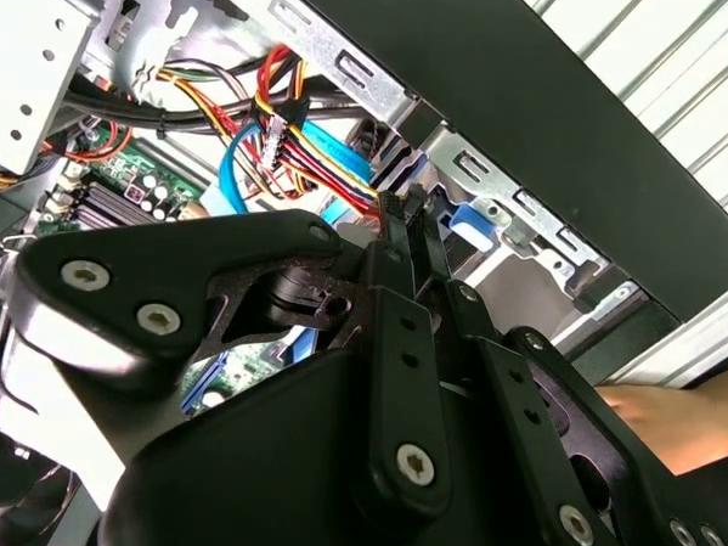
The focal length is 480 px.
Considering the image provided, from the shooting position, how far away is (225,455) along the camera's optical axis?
0.204 ft

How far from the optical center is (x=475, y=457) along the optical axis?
0.266 ft

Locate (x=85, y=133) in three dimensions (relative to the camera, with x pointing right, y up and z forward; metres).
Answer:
(-0.172, 0.086, 0.293)

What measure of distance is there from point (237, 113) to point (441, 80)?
0.458 ft

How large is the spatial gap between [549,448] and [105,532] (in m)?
0.066

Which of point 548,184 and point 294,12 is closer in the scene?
point 294,12

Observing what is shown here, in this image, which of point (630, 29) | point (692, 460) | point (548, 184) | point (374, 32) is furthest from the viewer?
point (692, 460)

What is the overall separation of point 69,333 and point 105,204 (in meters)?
0.289

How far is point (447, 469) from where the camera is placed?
6.7 centimetres

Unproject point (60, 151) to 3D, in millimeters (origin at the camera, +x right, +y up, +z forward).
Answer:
(-167, 67, 261)

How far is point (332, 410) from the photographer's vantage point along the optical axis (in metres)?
0.077

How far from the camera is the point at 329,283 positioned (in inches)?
4.40

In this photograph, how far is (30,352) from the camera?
6.9cm

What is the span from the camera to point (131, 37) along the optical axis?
230mm

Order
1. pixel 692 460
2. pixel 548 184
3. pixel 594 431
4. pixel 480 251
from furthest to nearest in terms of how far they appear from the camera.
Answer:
pixel 692 460, pixel 480 251, pixel 548 184, pixel 594 431

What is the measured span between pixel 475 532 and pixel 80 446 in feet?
0.190

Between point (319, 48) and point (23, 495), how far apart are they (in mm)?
364

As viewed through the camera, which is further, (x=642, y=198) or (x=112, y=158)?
(x=112, y=158)

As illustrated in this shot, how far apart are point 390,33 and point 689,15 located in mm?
256

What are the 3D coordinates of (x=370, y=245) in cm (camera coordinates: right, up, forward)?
(0.2, 0.7, 12.3)

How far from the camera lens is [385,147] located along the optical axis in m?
0.266

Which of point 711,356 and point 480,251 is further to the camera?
point 711,356

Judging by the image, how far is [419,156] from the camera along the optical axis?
0.215m
